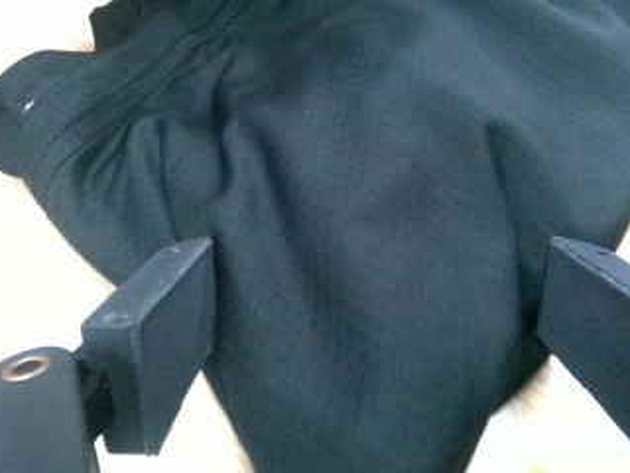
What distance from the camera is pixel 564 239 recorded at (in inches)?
3.14

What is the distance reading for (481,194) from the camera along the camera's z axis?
9.1 cm

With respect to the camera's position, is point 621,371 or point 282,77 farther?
point 282,77

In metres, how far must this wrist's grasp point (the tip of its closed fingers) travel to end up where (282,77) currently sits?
0.054

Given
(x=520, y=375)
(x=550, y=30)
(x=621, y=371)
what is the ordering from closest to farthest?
(x=621, y=371) < (x=520, y=375) < (x=550, y=30)

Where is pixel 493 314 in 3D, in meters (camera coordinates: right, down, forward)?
(0.033, 0.014, 0.077)

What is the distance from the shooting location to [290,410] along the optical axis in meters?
0.075

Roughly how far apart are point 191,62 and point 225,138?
0.053 m

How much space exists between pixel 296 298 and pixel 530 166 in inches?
2.19

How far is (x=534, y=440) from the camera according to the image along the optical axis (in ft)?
0.308

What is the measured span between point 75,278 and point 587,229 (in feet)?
0.436

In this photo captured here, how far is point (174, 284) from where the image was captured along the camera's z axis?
73 mm

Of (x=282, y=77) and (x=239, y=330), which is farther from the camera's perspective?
(x=282, y=77)

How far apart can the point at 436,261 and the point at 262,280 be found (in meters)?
0.034

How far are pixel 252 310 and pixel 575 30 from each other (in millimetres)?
108

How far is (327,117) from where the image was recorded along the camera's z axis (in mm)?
96

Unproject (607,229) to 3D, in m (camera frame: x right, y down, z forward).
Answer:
(0.062, -0.001, 0.087)

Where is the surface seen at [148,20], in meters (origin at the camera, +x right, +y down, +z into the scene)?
(-0.057, -0.074, 0.150)

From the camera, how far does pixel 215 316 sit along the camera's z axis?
3.52 inches

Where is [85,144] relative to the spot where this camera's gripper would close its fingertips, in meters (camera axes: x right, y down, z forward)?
(-0.075, -0.030, 0.003)

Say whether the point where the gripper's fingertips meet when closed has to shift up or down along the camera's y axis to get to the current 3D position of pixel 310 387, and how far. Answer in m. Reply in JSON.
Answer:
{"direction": "down", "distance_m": 0.020}

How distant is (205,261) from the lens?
0.280ft

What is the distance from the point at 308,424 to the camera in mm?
73

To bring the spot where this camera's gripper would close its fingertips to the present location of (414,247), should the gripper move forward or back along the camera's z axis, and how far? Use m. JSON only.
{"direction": "back", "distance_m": 0.030}

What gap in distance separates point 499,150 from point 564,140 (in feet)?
0.057

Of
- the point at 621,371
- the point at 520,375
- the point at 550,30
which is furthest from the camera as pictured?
the point at 550,30
